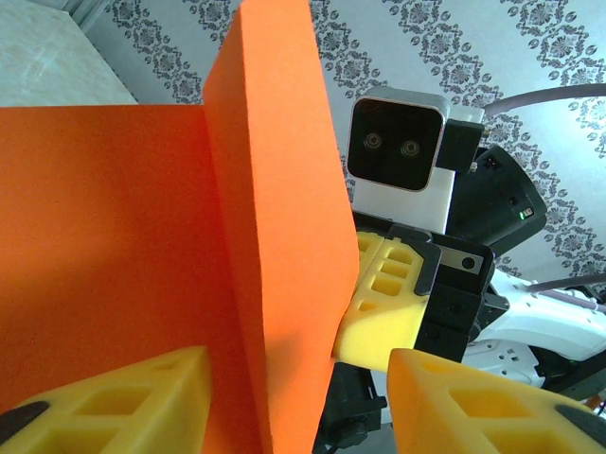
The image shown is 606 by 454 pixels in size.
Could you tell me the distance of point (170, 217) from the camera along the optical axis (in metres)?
0.11

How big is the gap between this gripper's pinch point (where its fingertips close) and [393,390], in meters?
0.02

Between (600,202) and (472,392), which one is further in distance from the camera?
(600,202)

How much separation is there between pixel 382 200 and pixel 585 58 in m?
0.61

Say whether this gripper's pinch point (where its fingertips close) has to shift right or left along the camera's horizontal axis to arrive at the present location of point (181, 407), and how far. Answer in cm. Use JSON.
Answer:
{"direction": "left", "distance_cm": 2.3}

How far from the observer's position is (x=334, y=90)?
66.6 centimetres

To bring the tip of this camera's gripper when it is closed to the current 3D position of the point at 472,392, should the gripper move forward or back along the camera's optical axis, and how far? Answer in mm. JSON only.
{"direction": "back", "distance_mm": 22}

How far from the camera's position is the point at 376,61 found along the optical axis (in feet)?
2.10

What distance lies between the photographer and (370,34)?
0.63 meters

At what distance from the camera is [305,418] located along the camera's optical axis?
11.8cm

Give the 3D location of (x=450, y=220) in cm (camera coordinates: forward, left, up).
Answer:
(24.8, -10.3, 0.6)

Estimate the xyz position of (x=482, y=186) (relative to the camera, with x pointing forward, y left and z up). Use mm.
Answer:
(240, -120, 28)

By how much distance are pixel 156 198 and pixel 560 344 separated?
421 millimetres

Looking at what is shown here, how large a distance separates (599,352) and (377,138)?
1.253 ft

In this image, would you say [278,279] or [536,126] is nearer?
[278,279]

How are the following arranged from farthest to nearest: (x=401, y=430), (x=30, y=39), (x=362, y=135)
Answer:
1. (x=30, y=39)
2. (x=362, y=135)
3. (x=401, y=430)

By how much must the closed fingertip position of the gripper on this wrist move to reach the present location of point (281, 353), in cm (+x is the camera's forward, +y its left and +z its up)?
(0.6, 0.5, 0.1)

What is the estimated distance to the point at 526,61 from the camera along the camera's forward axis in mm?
592

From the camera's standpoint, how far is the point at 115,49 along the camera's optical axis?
2.407 feet

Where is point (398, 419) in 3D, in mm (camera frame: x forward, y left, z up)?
(87, -24, -44)

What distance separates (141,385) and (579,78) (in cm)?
75.3

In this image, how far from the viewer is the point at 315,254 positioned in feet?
0.34

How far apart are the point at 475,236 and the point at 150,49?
71.7 centimetres

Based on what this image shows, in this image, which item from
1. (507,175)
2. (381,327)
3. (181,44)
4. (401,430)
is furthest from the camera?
(181,44)

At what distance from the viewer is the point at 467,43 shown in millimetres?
602

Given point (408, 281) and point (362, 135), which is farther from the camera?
point (362, 135)

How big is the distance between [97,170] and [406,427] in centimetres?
10.6
